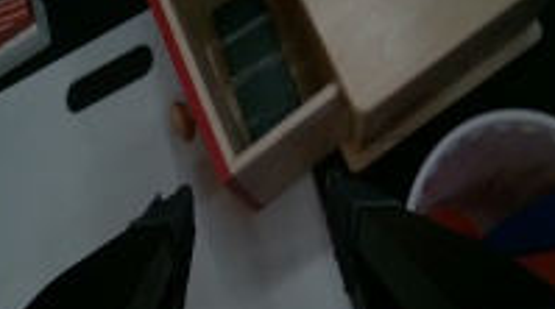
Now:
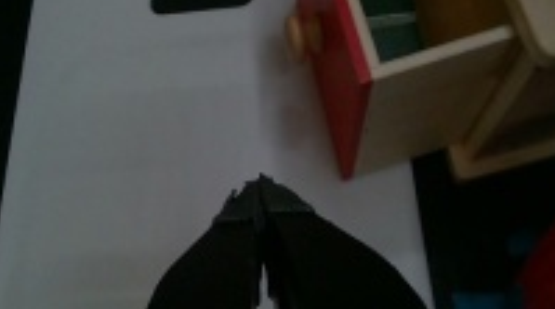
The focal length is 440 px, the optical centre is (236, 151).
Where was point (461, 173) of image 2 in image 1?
[354, 167]
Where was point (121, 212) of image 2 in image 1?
out of view
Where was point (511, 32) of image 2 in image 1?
[337, 88]
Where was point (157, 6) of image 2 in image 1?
[72, 102]
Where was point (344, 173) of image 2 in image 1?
[255, 207]
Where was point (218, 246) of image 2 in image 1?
on the gripper
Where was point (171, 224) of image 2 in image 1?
hidden
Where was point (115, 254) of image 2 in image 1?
out of view
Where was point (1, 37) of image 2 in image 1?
out of view
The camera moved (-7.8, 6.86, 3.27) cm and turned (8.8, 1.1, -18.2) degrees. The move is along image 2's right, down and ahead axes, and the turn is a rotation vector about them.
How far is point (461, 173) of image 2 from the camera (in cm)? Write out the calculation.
In image 1: (354, 167)
Lens distortion: small
With the camera's turn undone = (354, 167) rotated by (-8.8, -1.1, 18.2) degrees = (326, 270)
Disparity in x = 326 - 461 = -135 px
Pixels from centre = 326 - 236 = 90 px
Depth = (focal length · move right - pixels from centre · move ahead) / disparity = (440 · (-7.8) - 90 · 3.27) / (-135) = (-3432 - 294.3) / (-135) = -3726.3 / (-135) = 27.6 cm
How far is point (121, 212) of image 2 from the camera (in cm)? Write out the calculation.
In image 1: out of view, so can't triangulate
Depth ≈ 28.2 cm
